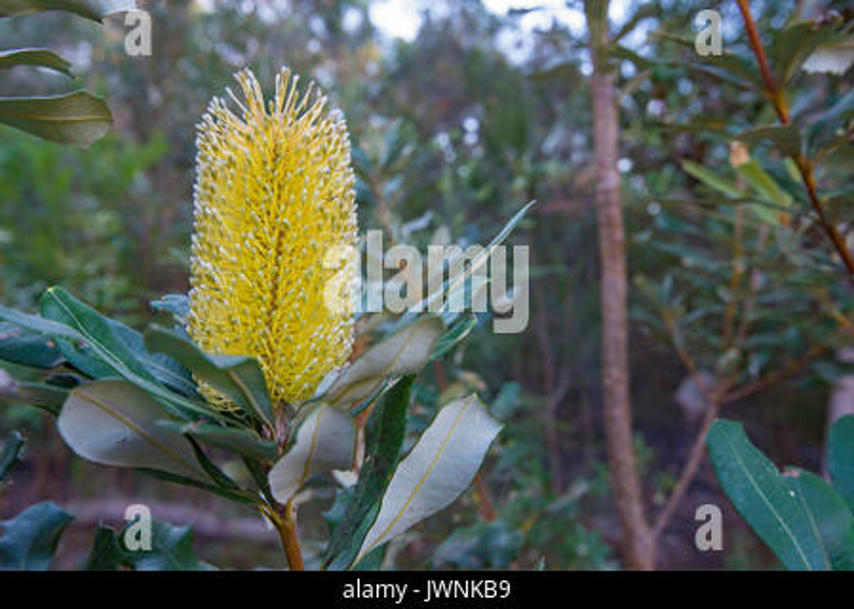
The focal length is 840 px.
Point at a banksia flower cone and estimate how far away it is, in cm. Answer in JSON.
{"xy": [272, 238], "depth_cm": 34.9}
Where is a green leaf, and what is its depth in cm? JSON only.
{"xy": [371, 474], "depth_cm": 34.8}
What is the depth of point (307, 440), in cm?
30.8
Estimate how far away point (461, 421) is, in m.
0.342
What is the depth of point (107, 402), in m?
0.306
